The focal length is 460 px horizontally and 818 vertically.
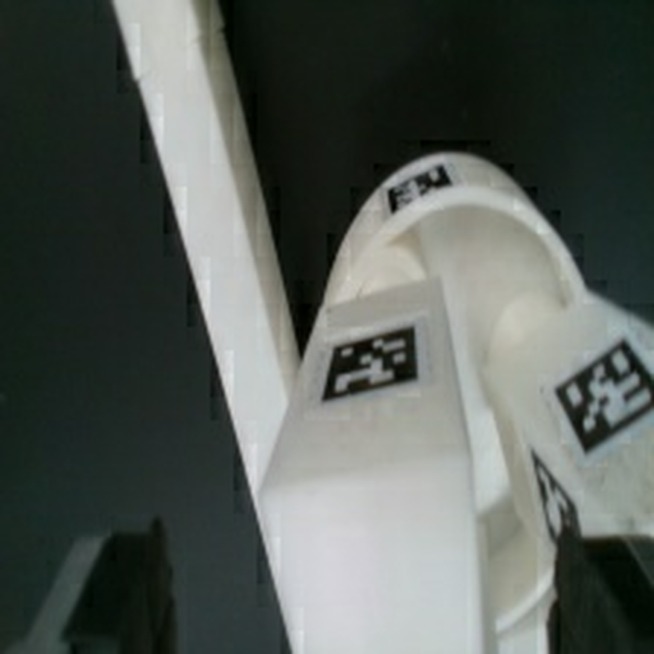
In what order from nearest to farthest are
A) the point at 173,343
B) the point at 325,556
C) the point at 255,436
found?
1. the point at 325,556
2. the point at 255,436
3. the point at 173,343

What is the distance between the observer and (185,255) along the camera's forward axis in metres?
0.18

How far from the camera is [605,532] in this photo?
0.346ft

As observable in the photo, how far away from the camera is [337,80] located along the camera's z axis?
0.17 meters

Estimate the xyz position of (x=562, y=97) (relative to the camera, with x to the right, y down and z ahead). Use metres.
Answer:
(0.082, -0.045, 0.164)

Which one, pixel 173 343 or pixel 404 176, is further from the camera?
pixel 173 343

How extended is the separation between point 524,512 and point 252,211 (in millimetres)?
108

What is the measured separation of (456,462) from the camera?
7.1 cm

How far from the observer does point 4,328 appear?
191 millimetres

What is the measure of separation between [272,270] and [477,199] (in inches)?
2.87

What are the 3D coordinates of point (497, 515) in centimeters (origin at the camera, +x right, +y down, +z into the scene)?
(6.9, 4.5, 19.1)

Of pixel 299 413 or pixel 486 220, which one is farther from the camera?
pixel 486 220

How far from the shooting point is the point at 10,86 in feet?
0.56

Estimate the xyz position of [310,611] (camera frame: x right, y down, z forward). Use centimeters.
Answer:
(-0.4, 2.9, 8.2)

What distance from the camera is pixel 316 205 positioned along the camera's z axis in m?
0.18

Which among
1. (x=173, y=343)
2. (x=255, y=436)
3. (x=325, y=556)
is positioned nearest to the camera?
(x=325, y=556)

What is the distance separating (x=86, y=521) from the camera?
21.0cm

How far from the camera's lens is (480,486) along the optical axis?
7.47 inches

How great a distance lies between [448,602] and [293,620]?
0.03 meters

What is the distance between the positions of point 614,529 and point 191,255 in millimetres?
123

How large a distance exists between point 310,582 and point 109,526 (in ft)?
0.54

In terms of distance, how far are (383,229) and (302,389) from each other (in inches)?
2.25

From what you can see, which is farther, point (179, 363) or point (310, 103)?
point (179, 363)
